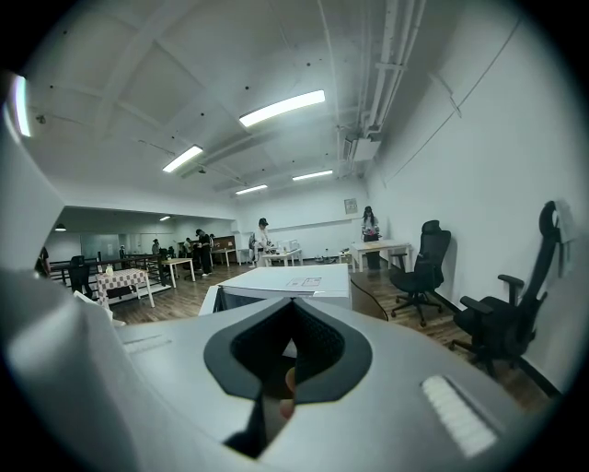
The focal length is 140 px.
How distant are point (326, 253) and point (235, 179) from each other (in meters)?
4.12

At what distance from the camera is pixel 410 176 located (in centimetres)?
184.5

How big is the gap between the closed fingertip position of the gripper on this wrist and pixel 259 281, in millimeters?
371

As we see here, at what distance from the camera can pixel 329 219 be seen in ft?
16.56

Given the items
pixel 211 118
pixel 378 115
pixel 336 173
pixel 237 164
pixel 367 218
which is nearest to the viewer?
pixel 378 115

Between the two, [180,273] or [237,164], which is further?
[180,273]

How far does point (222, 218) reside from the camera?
5.16 metres

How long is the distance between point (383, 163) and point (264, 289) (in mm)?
3747

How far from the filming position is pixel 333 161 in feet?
13.30

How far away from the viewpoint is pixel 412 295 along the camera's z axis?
136.4cm

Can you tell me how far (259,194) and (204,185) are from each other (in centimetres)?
220.9

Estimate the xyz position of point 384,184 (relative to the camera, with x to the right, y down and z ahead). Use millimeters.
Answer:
(2240, -1180, 3060)

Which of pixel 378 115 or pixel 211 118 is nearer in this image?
pixel 378 115

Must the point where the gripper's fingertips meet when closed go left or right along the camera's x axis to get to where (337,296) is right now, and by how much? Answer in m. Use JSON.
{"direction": "right", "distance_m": 0.097}

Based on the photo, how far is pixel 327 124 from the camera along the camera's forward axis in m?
2.43

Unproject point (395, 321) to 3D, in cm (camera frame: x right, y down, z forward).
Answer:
(115.4, 103.3, 123.5)

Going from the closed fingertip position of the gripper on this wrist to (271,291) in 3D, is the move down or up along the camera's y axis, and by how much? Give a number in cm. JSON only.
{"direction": "down", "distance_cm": 10.8}

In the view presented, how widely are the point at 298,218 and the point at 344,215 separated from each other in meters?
1.73

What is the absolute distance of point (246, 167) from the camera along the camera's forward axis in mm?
4034

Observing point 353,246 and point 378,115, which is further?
point 353,246

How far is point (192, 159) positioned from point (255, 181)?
6.965 ft

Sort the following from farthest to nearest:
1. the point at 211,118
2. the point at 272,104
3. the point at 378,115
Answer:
the point at 211,118 → the point at 378,115 → the point at 272,104

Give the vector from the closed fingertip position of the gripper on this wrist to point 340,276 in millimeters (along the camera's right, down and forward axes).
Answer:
(143, 82, 295)

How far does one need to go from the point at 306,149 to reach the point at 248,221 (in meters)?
3.78

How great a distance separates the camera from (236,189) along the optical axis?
515.2cm

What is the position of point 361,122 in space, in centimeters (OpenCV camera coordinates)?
(124.2, -206.3, 207.5)

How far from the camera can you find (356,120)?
2.20 m
